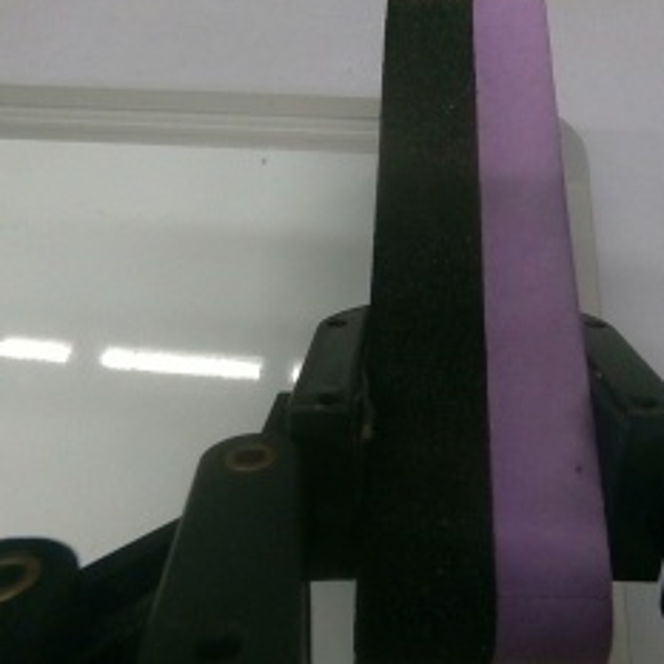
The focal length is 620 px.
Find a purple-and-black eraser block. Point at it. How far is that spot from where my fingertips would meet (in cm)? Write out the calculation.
Where the fingertips would meet: pixel (446, 363), depth: about 11.2 cm
Purple-and-black eraser block: pixel (485, 582), depth: about 6.9 cm
Ahead = object depth - fingertip depth = 6.9 - 11.2 = -4.3 cm
Right of the fingertips: about 0.1 cm
Down from the fingertips: about 2.2 cm
Distance = sqrt(ahead^2 + right^2 + down^2) = sqrt((-4.3)^2 + 0.1^2 + 2.2^2) = 4.8 cm
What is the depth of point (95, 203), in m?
0.152
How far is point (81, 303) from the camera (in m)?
0.140
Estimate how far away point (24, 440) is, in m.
0.127
